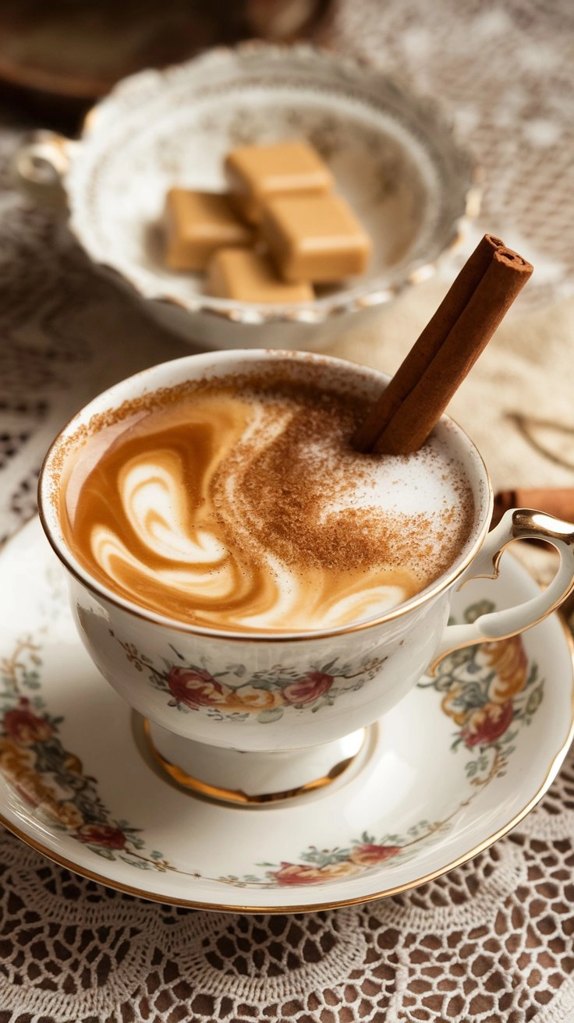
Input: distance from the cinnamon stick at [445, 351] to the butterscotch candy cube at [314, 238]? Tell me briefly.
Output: Somewhere around 13.7 centimeters.
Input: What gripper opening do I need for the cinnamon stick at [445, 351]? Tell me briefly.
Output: The cinnamon stick at [445, 351]: about 1.2 centimeters.
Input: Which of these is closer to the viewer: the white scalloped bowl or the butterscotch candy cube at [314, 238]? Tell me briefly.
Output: Going with the butterscotch candy cube.
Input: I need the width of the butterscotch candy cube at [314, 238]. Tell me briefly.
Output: Best guess: 2.6 centimeters.
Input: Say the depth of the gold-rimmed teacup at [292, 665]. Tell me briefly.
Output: Roughly 27.5 centimeters from the viewpoint.
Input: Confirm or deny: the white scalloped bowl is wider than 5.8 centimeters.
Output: yes
